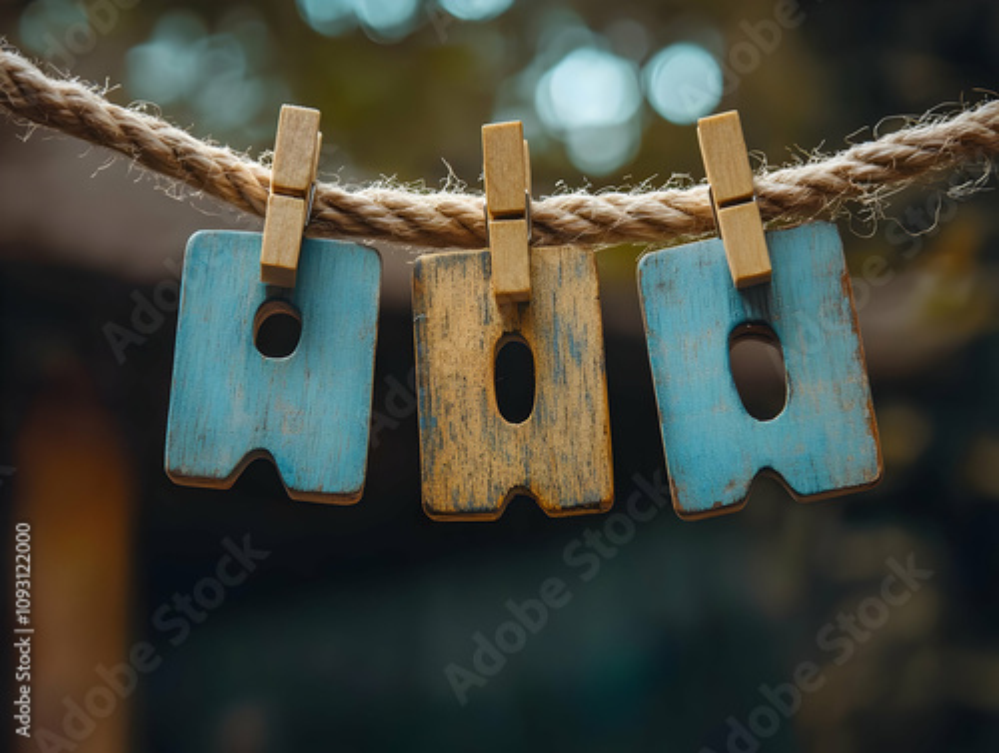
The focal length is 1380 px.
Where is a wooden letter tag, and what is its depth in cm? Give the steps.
Location: (708, 384)
Edges: (720, 240), (798, 498)
Apparent size = sqrt((798 - 720)^2 + (498 - 240)^2) = 270 px
Real size: about 10.5 cm
Depth = focal length * real size / apparent size = 1380 * 10.5 / 270 = 53.7 cm
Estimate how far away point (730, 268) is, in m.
0.54
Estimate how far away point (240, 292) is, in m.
0.54
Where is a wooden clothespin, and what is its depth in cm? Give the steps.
Location: (290, 194)
Edges: (276, 284), (302, 108)
Apparent size = sqrt((302 - 276)^2 + (284 - 108)^2) = 178 px
Real size: about 7.0 cm
Depth = focal length * real size / apparent size = 1380 * 7.0 / 178 = 54.3 cm
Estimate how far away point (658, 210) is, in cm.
56.3
